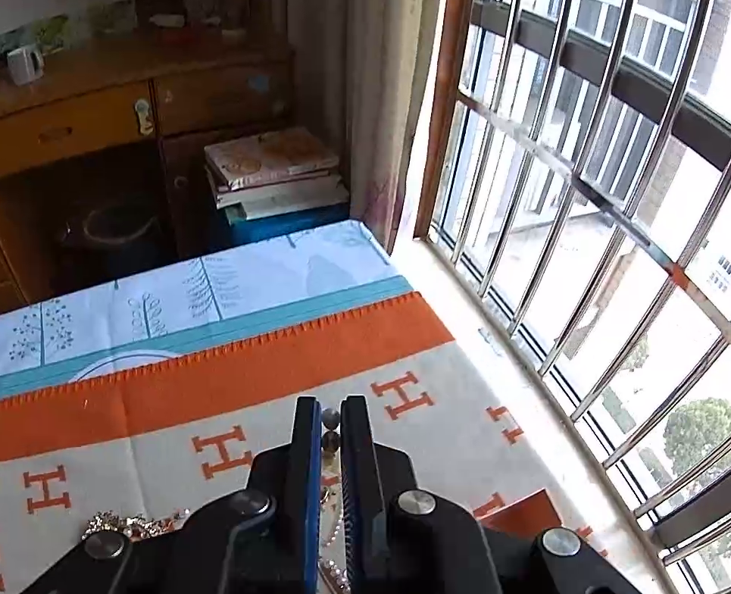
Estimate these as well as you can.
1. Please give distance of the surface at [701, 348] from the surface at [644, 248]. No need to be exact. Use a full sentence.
Measured point to point, the surface at [701, 348] and the surface at [644, 248] are 0.17 meters apart.
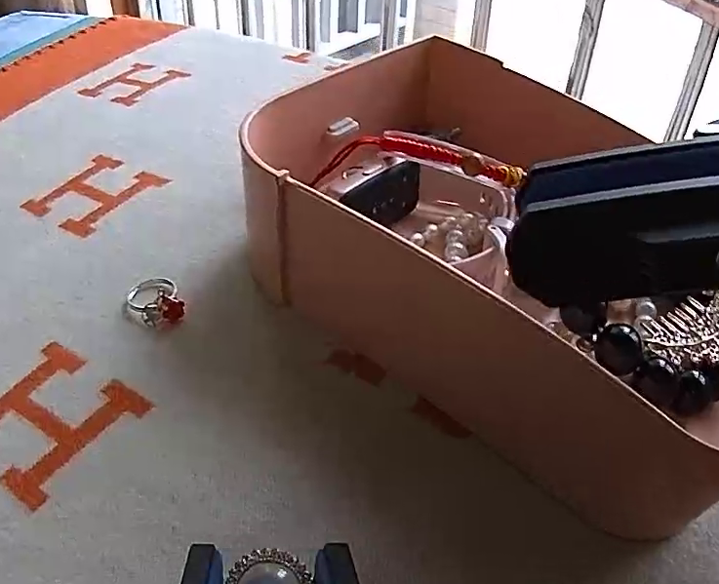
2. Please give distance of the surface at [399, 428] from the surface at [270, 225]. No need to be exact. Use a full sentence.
Measured point to point, the surface at [399, 428] and the surface at [270, 225] are 0.07 meters apart.
